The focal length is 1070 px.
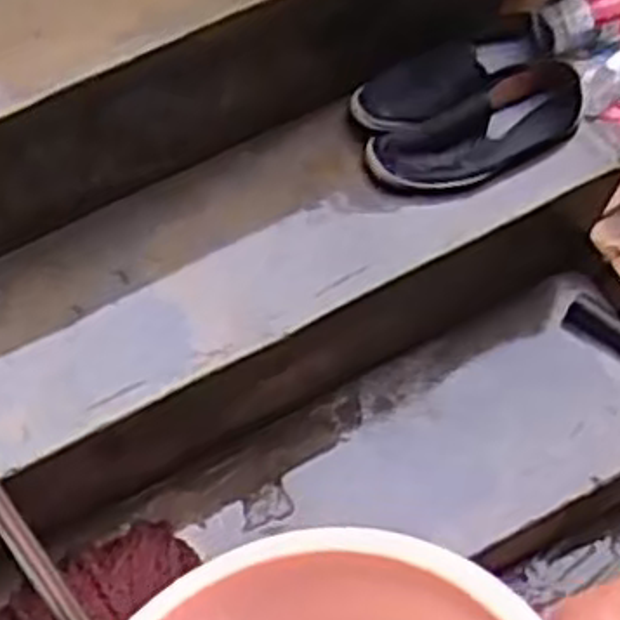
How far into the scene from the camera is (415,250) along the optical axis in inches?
46.21

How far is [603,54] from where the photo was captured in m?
1.481

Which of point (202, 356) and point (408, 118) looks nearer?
point (202, 356)

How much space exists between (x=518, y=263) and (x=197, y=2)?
52.5 centimetres

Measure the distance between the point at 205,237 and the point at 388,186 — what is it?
0.209 m

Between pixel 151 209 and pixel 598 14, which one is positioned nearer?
pixel 151 209

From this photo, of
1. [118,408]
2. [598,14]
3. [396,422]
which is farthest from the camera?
[598,14]

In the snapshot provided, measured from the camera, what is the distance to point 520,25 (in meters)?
1.272

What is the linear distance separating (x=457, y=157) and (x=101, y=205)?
40.0 cm

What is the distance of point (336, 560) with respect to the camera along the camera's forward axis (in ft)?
2.364

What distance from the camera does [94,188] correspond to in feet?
3.712

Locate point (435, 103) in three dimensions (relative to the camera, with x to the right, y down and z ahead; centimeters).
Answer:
(13.7, -23.2, 123.1)

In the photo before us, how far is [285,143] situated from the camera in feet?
4.033

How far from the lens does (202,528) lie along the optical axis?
1.210 m

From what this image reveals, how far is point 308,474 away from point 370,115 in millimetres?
420

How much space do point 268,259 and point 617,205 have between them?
1.644 ft

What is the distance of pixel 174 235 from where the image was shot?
1177 mm

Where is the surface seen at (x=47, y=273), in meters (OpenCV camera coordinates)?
(-0.279, -0.039, 1.118)

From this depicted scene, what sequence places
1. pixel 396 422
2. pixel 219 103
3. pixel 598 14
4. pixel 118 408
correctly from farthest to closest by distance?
pixel 598 14, pixel 396 422, pixel 219 103, pixel 118 408

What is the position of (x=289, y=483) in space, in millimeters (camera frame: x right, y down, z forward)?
(-26, 205, 1268)

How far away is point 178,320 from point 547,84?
0.511m

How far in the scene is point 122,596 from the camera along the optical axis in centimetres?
106.4

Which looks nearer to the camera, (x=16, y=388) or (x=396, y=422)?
(x=16, y=388)
